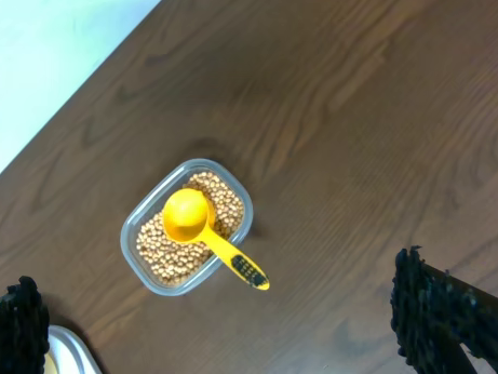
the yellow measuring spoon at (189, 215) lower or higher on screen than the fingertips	Higher.
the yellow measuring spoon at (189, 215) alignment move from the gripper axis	0.9 inches left, 5.9 inches down.
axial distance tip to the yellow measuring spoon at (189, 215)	11.8 inches.
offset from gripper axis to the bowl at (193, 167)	0.7 inches left, 3.8 inches down.
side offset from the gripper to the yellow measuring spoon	0.9 inches left.
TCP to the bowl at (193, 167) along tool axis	12.8 inches.
